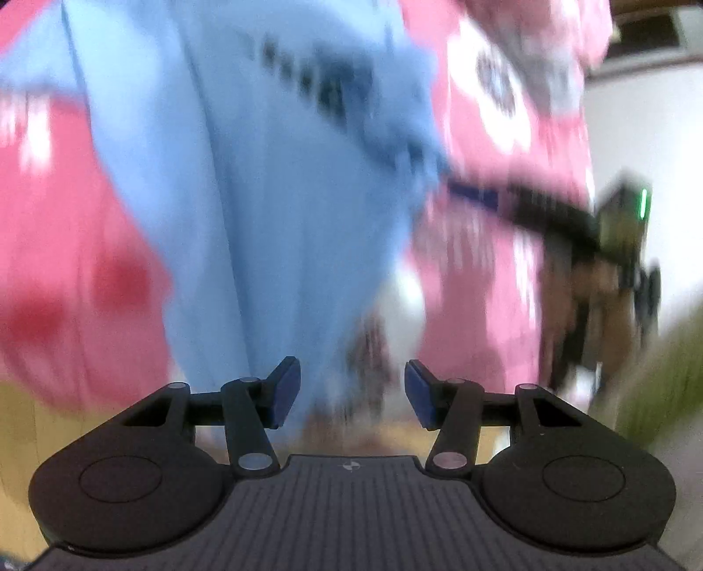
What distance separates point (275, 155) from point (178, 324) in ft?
0.470

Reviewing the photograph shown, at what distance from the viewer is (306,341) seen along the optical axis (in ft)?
0.825

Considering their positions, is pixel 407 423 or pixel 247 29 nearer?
pixel 247 29

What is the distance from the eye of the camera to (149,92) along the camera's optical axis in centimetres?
17.2

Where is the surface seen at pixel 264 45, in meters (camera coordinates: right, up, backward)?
(-0.076, 0.214, -0.220)

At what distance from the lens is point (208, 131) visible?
202mm

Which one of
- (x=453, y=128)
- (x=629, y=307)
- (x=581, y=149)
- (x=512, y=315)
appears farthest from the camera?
(x=581, y=149)

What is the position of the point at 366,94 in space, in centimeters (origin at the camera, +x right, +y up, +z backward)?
(1.5, 19.4, -28.2)

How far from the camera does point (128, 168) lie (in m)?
0.171

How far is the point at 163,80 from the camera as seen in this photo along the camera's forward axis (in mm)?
177

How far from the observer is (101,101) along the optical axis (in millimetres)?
152

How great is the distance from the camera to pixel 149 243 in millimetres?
184

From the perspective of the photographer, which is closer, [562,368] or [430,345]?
[562,368]

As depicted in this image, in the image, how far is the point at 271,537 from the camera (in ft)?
0.137

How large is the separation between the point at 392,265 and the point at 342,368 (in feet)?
0.349

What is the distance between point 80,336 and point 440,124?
0.413m

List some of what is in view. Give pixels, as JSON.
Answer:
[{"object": "fuzzy green sleeve", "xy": [658, 395]}]

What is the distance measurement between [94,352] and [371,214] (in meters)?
0.248
